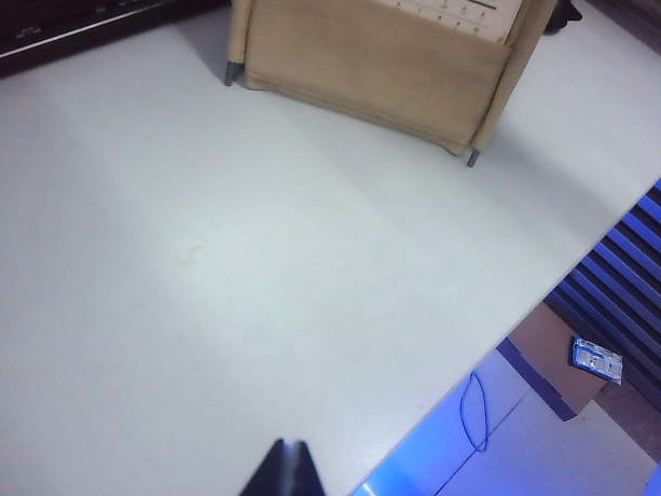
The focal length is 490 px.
1. Of point (x=498, y=104) and point (x=493, y=151), which lies nearer to the camera?
point (x=498, y=104)
2. Depth of point (x=597, y=439) minus depth of point (x=292, y=265), in centimetres? A rough figure will do. Digits only.
92
3. Estimate depth: point (x=270, y=210). Answer in centimetres. A rough figure will do. Digits only.
31
4. For this image, is point (x=352, y=39) less than 20 cm away from the camera? Yes or no?
no
5. From where this photo was taken, how far away is point (x=104, y=459), in centimetres? A rough figure will do. Digits only.
22
6. Using depth, how far is point (x=498, y=104) from point (x=493, y=151), in centimetres? A rough figure will do. Digits only.
6
